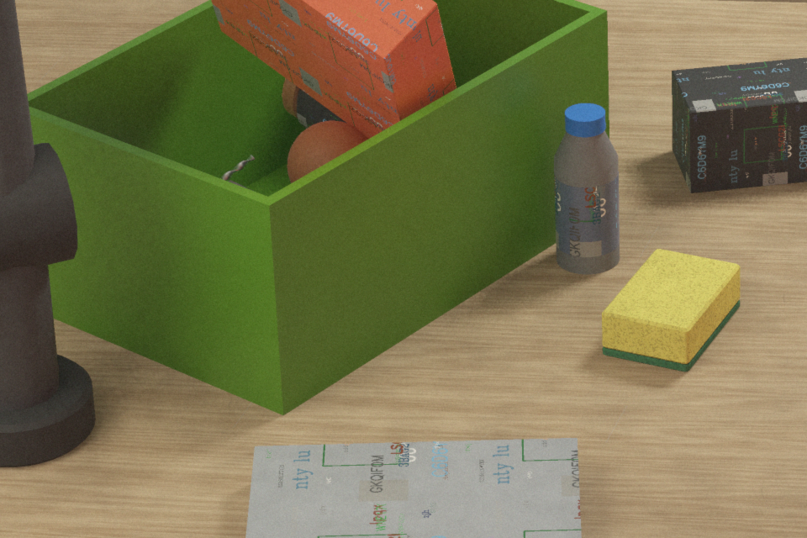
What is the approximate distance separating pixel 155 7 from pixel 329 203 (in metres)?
0.677

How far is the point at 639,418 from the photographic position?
8.679ft

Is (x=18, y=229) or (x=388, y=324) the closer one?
(x=18, y=229)

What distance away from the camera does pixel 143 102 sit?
111.78 inches

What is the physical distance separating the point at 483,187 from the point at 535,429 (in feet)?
0.735

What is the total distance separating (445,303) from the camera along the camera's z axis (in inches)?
109.49

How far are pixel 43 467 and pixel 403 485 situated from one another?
26.7 centimetres

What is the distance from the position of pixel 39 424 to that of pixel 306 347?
200 millimetres

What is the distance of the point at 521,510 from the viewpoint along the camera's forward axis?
2500 mm

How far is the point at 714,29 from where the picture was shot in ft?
10.440

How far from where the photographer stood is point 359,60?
2664 millimetres

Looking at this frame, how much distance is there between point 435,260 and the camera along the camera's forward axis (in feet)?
9.042

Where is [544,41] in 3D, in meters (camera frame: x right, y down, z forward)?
(0.105, -0.169, 2.790)

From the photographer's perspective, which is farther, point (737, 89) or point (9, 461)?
point (737, 89)

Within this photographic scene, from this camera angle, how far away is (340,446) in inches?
101.56

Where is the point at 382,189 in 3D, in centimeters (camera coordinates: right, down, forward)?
(-1.5, -5.7, 268.0)

